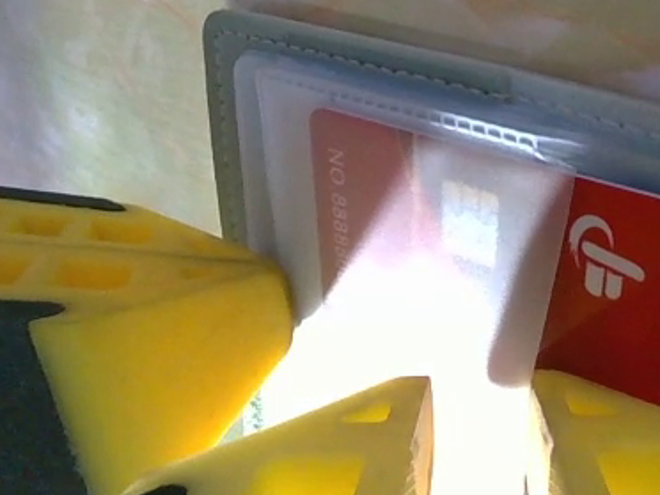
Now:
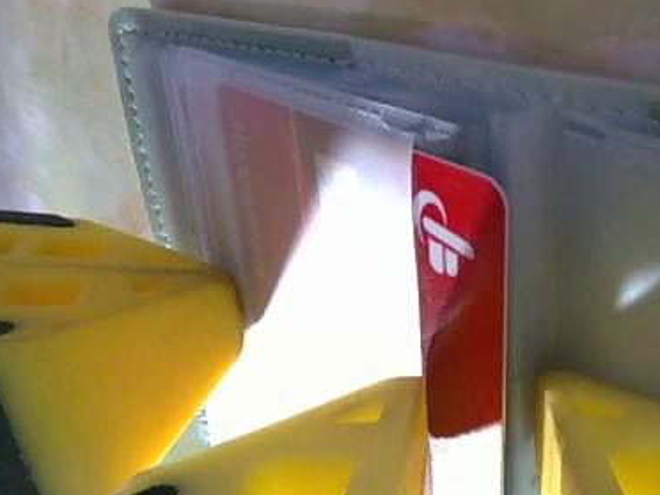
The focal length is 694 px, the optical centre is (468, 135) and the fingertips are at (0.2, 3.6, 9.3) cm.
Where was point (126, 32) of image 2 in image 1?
[224, 36]
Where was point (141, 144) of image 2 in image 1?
[224, 153]
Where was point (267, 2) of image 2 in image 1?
[415, 23]
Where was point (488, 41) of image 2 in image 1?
out of view
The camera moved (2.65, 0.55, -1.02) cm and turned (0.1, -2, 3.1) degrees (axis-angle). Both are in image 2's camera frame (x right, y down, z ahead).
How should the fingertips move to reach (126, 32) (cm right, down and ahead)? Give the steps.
Match in image 1: (224, 36)
Lens distortion: small
Corrected for the turn = (224, 36) rotated by (-0.1, 2, -3.1) degrees = (246, 51)
Parallax in x = 246 - 126 = 120 px
Pixels from centre = 246 - 468 = -222 px
Depth = (focal length * move right - pixels from centre * move ahead) / parallax = (694 * 2.65 - (-222) * (-1.02)) / 120 = (1839.1 - 226.44) / 120 = 1612.66 / 120 = 13.4 cm
Right of the camera = (x - centre x) * depth / focal length = (126 - 468) * 13.4 / 694 = -6.6 cm
Down from the camera = (y - centre y) * depth / focal length = (32 - 135) * 13.4 / 694 = -2.0 cm
From the fingertips = (right, down, depth) - fingertips = (-6.6, -2.0, 13.4) - (0.2, 3.6, 9.3) = (-6.8, -5.6, 4.1) cm
Would the fingertips close on that exact spot? no
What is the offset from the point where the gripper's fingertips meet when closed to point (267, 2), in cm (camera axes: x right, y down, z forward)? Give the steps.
Match in image 1: (415, 23)
Lens distortion: small
Corrected for the turn = (415, 23) rotated by (-0.1, 2, -3.1) degrees = (433, 27)
Parallax in x = 433 - 267 = 166 px
Pixels from centre = 433 - 468 = -35 px
Depth = (focal length * move right - pixels from centre * move ahead) / parallax = (694 * 2.65 - (-35) * (-1.02)) / 166 = (1839.1 - 35.7) / 166 = 1803.4 / 166 = 10.9 cm
Right of the camera = (x - centre x) * depth / focal length = (267 - 468) * 10.9 / 694 = -3.2 cm
Down from the camera = (y - centre y) * depth / focal length = (2 - 135) * 10.9 / 694 = -2.1 cm
From the fingertips = (right, down, depth) - fingertips = (-3.2, -2.1, 10.9) - (0.2, 3.6, 9.3) = (-3.4, -5.7, 1.6) cm
Would the fingertips close on that exact spot? no
